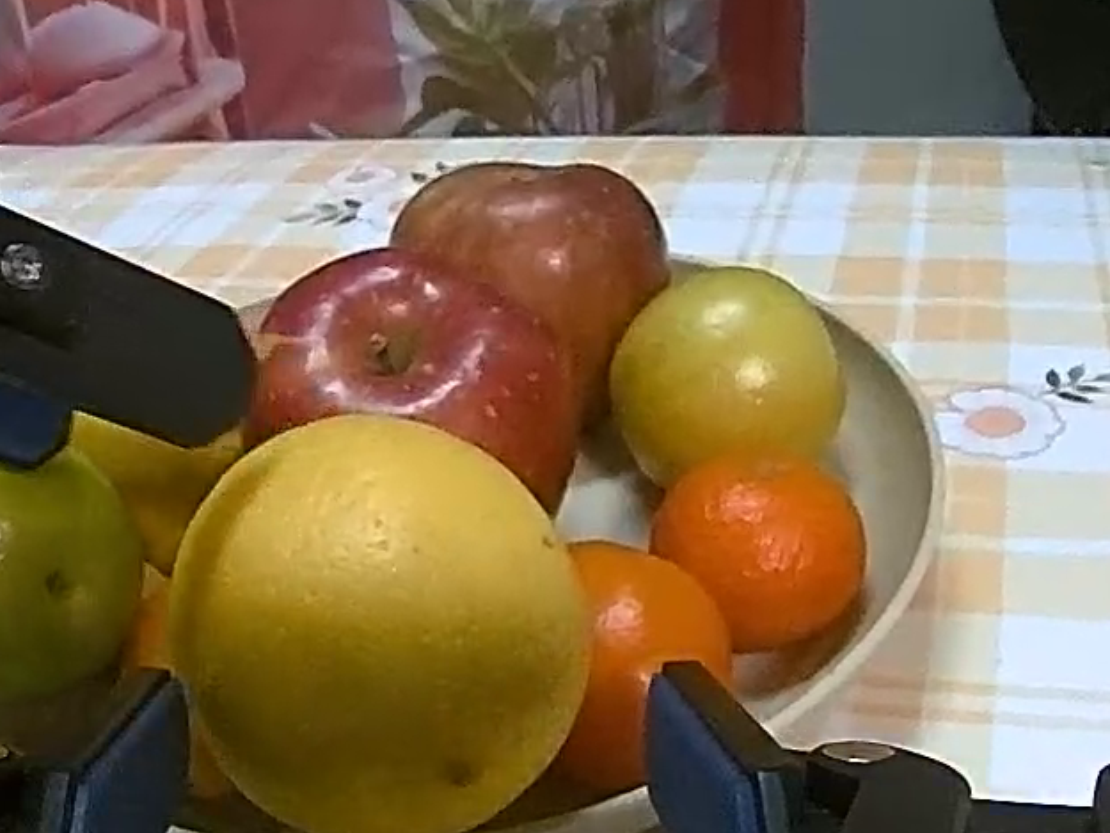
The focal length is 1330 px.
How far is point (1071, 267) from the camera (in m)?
0.34
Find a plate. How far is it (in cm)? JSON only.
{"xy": [887, 450], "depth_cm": 24.7}
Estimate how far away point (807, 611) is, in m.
0.21
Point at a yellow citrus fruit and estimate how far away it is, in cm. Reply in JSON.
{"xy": [729, 361], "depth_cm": 24.8}
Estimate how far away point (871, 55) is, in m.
1.49
